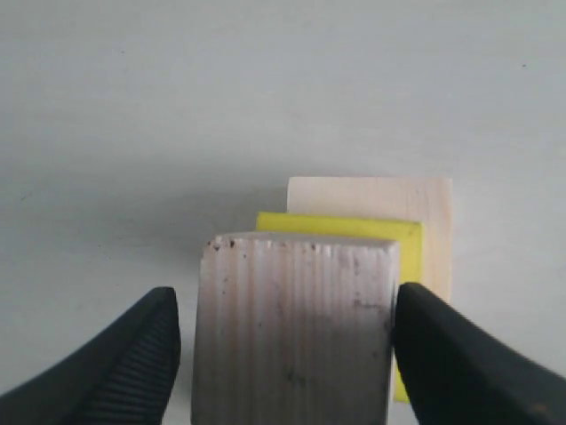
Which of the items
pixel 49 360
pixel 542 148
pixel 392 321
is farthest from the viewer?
pixel 49 360

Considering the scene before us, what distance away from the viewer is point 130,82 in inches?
14.26

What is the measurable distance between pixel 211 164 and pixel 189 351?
0.469ft

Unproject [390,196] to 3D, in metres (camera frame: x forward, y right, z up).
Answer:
(0.210, 0.052, 0.008)

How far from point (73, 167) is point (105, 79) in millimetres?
80

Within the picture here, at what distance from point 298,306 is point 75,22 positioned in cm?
38.6

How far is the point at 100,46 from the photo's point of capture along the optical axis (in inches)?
14.70

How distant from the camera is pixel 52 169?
386mm

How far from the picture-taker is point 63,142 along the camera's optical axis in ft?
1.257

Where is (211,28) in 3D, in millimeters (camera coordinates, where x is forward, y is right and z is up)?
(339, -56, 144)

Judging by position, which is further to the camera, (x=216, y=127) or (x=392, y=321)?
(x=216, y=127)

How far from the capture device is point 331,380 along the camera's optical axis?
0.334 feet

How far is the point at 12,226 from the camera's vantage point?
0.399 metres

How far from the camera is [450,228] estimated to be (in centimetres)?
20.1

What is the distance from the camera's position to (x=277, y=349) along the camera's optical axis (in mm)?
104

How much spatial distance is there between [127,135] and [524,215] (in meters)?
0.297

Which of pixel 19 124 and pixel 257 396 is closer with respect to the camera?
pixel 257 396

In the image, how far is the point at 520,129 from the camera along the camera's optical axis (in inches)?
10.50

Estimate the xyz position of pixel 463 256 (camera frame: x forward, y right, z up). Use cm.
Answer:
(27.6, 11.2, -2.7)

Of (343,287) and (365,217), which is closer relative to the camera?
(343,287)

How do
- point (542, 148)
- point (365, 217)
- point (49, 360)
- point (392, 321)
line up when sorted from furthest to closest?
point (49, 360)
point (542, 148)
point (365, 217)
point (392, 321)

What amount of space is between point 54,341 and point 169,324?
330 millimetres

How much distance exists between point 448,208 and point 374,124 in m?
0.110
